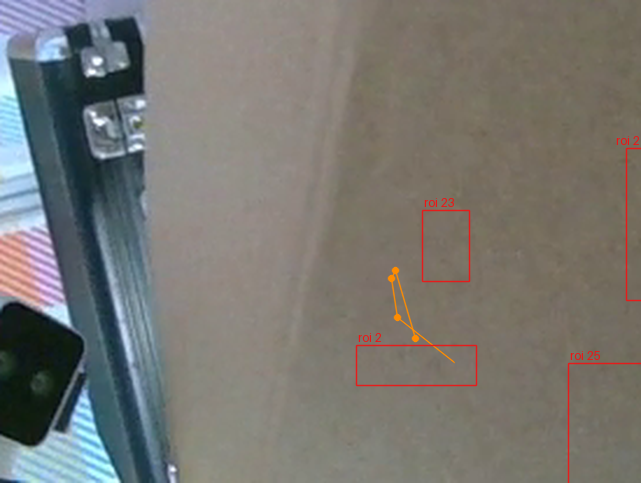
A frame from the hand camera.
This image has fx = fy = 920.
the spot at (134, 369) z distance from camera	49.8 cm
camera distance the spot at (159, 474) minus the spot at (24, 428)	18.6 cm
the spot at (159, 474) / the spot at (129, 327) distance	8.2 cm
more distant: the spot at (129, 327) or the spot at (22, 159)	the spot at (22, 159)
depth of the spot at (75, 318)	53.3 cm
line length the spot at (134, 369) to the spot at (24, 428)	17.3 cm
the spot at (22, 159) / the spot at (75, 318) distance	42.1 cm
